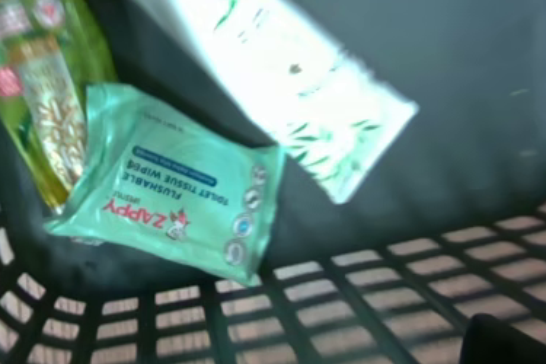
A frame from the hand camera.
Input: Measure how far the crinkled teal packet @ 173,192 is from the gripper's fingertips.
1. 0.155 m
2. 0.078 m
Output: 1
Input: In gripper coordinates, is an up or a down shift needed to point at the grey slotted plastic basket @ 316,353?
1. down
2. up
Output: 1
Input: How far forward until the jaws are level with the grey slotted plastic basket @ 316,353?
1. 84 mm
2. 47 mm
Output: 1
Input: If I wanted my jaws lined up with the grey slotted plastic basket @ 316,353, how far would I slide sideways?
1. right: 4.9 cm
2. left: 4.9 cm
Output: 1
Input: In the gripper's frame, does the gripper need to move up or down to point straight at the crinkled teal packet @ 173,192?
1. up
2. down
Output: 2
